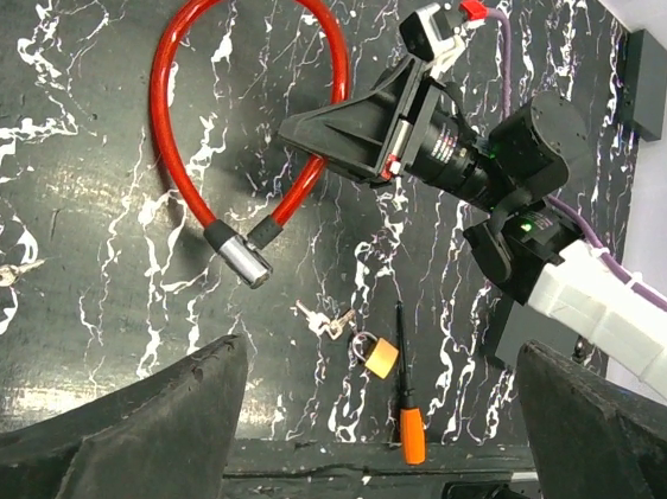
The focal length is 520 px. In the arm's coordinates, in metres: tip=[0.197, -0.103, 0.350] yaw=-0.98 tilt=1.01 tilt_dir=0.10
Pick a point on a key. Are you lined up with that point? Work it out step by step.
Key: pixel (6, 273)
Going straight down, the gripper lands at: (130, 298)
Error right in the picture ~ -0.083 m
Error up in the picture ~ 0.020 m
Picture right, in the arm's axes = (cos(yaw), sin(yaw)) = (cos(-0.98), sin(-0.98)) = (0.557, -0.830)
Picture up, in the arm's axes = (-sin(yaw), cos(yaw)) = (0.830, 0.557)
Move = error right * picture right + error up * picture up = -0.083 * (0.557, -0.830) + 0.020 * (0.830, 0.557) = (-0.030, 0.080) m
Goal = tip + move = (0.197, -0.103) + (-0.030, 0.080) = (0.167, -0.023) m
Length of the move = sqrt((-0.030)**2 + 0.080**2) = 0.085 m
Lined up (within 0.02 m)? 0.085 >= 0.02, so no
